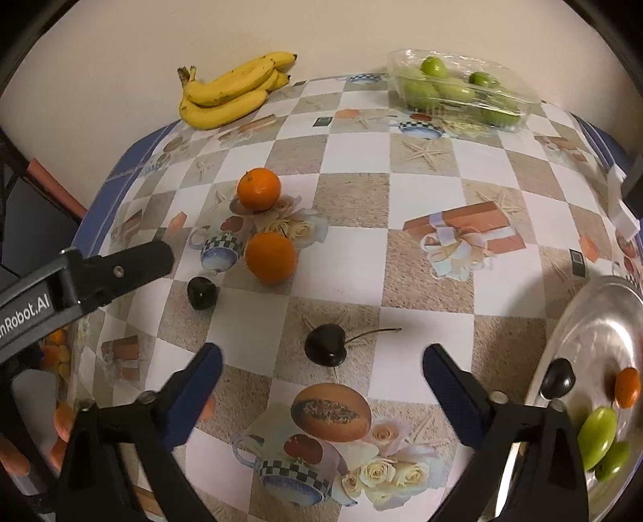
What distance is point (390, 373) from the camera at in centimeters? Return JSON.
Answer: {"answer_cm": 14.5}
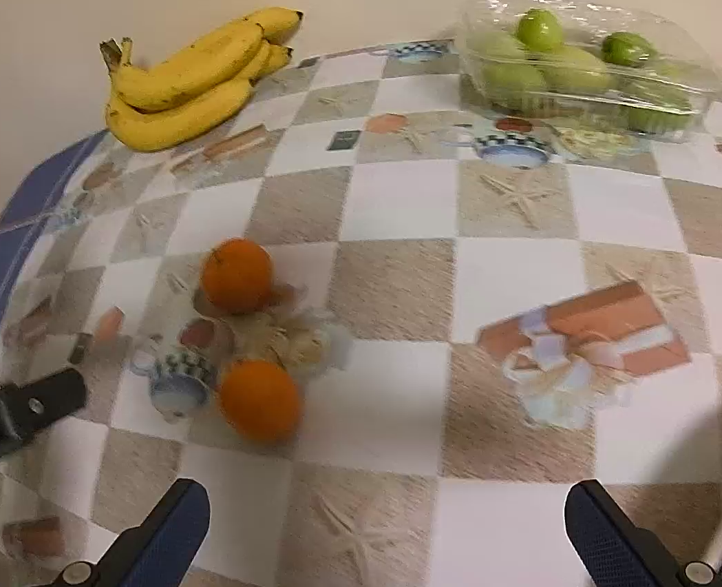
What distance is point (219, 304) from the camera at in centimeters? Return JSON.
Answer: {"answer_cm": 22.1}
